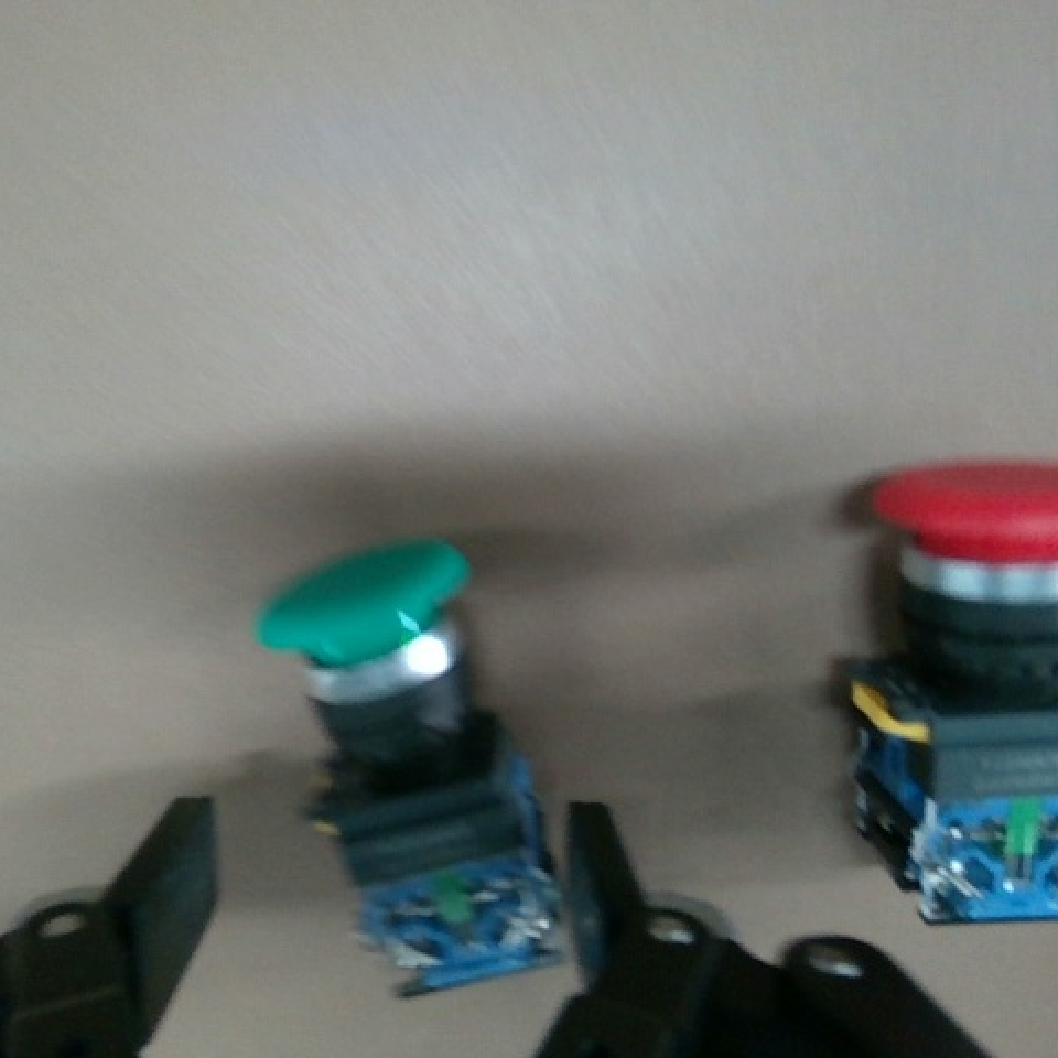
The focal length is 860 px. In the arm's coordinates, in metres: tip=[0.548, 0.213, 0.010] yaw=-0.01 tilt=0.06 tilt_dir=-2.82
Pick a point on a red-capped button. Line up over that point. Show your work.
Red-capped button: pixel (1003, 684)
Going straight down, the gripper lands at: (396, 842)
Error right in the image ≈ 0.107 m
Error up in the image ≈ 0.034 m
Image right, in the arm's axes = (cos(yaw), sin(yaw)) = (cos(-0.01), sin(-0.01)) = (1.000, -0.010)
Image up, in the arm's axes = (-sin(yaw), cos(yaw)) = (0.010, 1.000)
Move = error right * image right + error up * image up = 0.107 * (1.000, -0.010) + 0.034 * (0.010, 1.000) = (0.107, 0.033) m
Target = tip + move = (0.548, 0.213) + (0.107, 0.033) = (0.655, 0.246) m
Distance to move = sqrt(0.107^2 + 0.033^2) = 0.112 m
Lined up to begin with (within 0.02 m)? 0.112 >= 0.02, so no
